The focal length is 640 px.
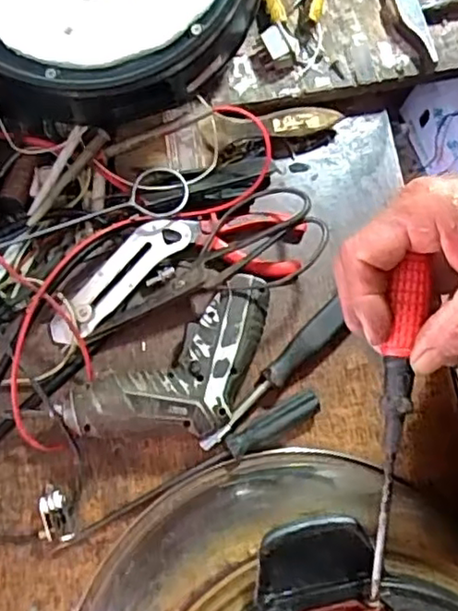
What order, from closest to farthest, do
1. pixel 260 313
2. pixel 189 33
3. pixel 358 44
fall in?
pixel 189 33 → pixel 260 313 → pixel 358 44

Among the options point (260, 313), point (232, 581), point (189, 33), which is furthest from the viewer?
point (260, 313)

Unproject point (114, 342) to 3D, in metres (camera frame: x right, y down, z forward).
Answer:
(-0.094, 0.029, 0.521)

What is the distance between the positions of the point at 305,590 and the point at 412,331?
141 mm

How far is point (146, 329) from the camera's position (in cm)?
52.9

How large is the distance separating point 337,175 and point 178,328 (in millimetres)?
197

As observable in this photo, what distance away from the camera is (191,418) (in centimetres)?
47.1

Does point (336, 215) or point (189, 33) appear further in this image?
point (336, 215)

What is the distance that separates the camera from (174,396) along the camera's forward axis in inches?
18.48

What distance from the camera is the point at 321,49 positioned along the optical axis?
54.7cm

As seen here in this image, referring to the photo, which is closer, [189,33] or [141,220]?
[189,33]

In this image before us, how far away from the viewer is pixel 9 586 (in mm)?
479

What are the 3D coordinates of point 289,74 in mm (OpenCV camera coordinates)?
(53, -202, 542)

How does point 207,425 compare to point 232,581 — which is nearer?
point 232,581

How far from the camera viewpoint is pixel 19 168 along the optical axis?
20.15 inches

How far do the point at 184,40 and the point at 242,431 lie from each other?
29.8 centimetres

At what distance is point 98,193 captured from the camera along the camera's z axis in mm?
526

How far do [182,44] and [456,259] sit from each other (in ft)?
0.854

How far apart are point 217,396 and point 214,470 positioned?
0.062 meters

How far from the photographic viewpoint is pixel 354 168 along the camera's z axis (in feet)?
1.850

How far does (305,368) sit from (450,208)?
0.248 m

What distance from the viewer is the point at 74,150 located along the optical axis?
0.519 metres

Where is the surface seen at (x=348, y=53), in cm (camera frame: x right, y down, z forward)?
(10.6, -22.5, 55.1)
